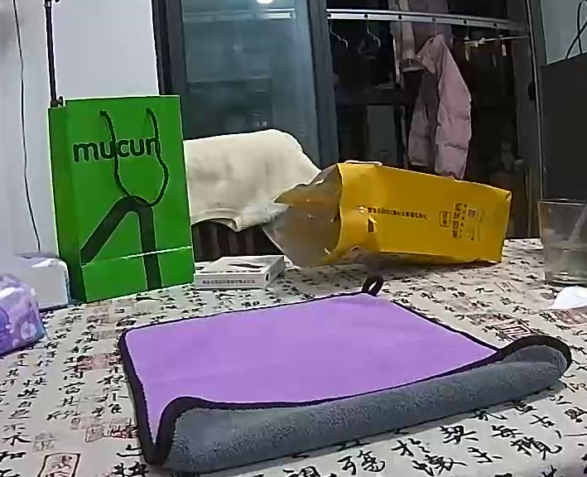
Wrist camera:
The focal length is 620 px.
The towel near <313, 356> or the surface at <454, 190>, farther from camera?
the surface at <454, 190>
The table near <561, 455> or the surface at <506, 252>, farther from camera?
the surface at <506, 252>
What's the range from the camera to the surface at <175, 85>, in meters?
2.407 m
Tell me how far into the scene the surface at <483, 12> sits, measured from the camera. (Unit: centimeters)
393.8 cm
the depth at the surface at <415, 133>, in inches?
142.0 in
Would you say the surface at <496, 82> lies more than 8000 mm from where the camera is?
nope
